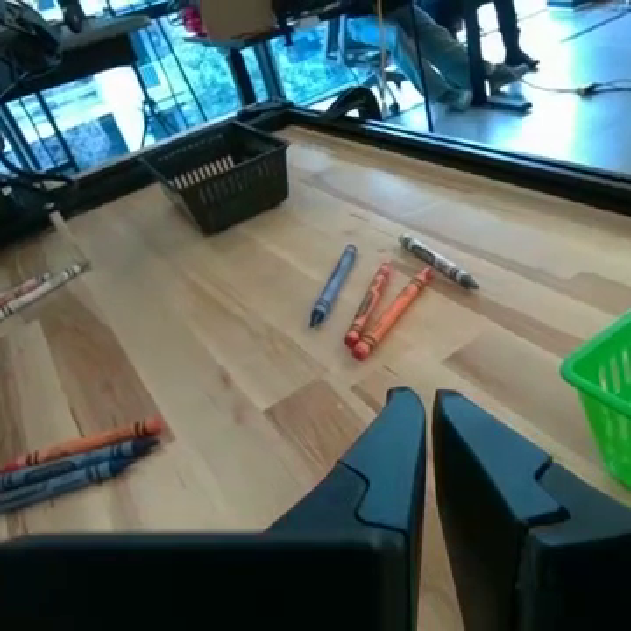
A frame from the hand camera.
Relative to the jaws, the side-to-side position of the black basket at [241, 181] is 133 mm to the left.
The planar move that aligns the end effector with the grey crayon at [4, 502] is 203 mm to the left and 136 mm down.
Projected onto the approach axis, the distance from the fingertips to the orange crayon at [370, 340] comes to 208 mm.
The along-axis distance from the fingertips to the grey crayon at [4, 502] works out to 141 mm.
The range from the camera to the black basket at [241, 181] is 500 mm.
With the gripper as reference, the orange crayon at [370, 340] sits to the left.
